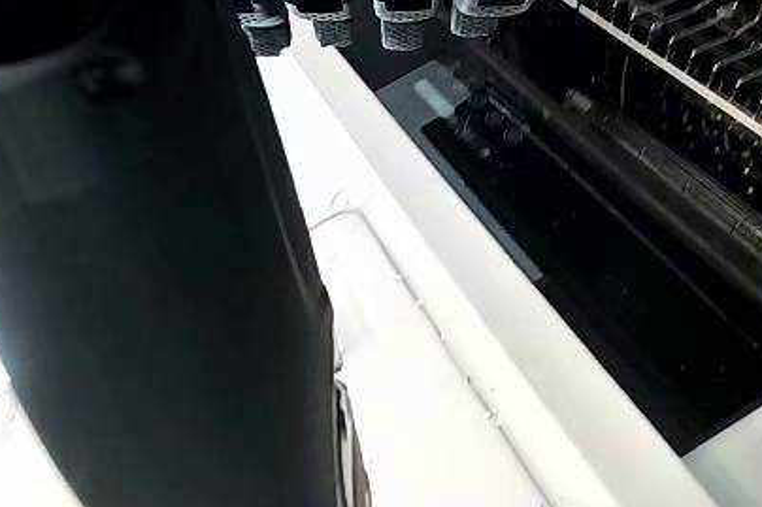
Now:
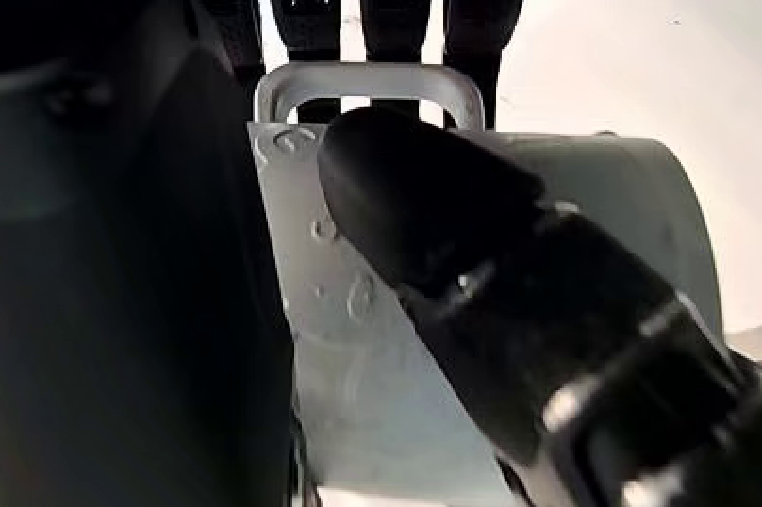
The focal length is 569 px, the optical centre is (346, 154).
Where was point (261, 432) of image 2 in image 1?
on the gripper
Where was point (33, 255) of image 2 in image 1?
on the gripper
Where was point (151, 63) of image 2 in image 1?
on the gripper
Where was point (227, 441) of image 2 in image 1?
on the gripper
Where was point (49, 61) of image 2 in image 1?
on the gripper
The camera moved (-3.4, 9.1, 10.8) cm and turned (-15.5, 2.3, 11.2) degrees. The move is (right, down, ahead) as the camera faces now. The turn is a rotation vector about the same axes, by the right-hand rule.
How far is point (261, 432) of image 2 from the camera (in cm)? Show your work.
Same point in image 1: it moves with the camera, so can't triangulate
Estimated depth ≈ 6.7 cm
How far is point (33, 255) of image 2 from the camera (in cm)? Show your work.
Same point in image 1: it moves with the camera, so can't triangulate
Estimated depth ≈ 4.8 cm
